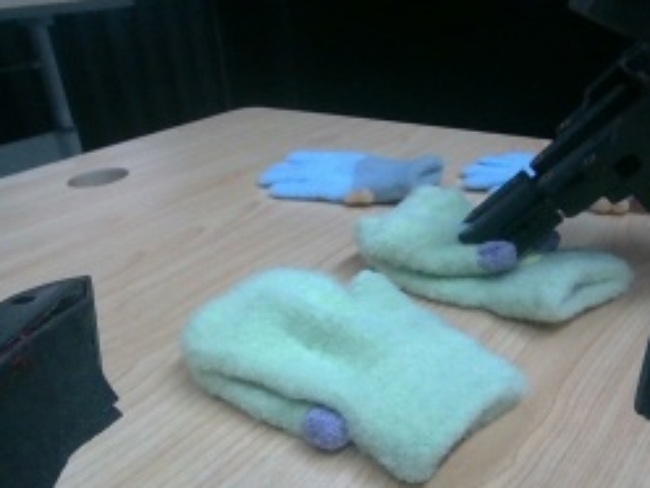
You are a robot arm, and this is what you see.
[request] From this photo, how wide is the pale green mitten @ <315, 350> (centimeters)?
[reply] 10.7 centimeters
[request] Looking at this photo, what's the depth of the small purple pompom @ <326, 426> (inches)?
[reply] 6.9 inches
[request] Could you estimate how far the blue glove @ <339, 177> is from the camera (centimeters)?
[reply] 39.3 centimeters
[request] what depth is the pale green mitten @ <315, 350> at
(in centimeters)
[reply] 20.2 centimeters
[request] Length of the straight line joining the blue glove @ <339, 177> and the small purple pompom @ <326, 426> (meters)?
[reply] 0.248 meters
